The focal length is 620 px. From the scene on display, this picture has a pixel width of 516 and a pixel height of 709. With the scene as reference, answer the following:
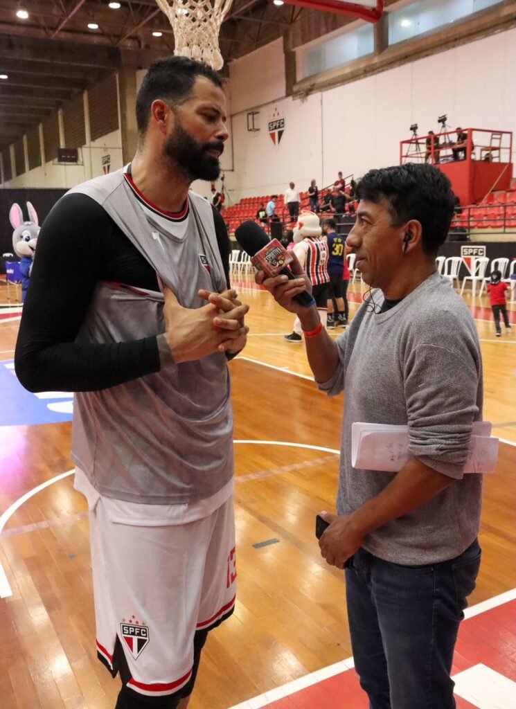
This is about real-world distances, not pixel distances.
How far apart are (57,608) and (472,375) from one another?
220 centimetres

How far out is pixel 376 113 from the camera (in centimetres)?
1830

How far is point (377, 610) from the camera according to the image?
1407mm

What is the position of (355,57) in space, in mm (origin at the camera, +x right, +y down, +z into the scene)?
(2976, -9045, 18891)

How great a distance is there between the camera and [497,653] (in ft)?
7.54

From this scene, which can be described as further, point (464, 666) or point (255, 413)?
point (255, 413)

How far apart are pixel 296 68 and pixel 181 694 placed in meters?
22.4

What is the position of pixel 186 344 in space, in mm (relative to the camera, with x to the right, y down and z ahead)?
(-153, -21, 1326)

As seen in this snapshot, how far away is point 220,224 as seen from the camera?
1.83m

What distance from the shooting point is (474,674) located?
7.22 ft

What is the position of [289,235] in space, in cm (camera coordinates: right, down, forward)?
(77, -290, 1504)

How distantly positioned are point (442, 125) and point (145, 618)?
664 inches

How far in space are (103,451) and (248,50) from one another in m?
24.4

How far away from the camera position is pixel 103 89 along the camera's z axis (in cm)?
2436

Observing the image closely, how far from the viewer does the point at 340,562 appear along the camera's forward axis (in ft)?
4.70

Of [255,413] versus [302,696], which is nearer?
[302,696]

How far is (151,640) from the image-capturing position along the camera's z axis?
4.83 feet

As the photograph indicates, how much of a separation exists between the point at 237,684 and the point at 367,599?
94cm

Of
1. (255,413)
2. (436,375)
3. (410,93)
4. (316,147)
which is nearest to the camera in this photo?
(436,375)

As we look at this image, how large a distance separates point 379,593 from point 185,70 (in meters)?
1.29

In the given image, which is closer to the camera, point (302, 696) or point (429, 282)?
point (429, 282)

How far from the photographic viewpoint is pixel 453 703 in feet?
4.60

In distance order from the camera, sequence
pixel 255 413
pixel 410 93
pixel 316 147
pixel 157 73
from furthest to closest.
1. pixel 316 147
2. pixel 410 93
3. pixel 255 413
4. pixel 157 73
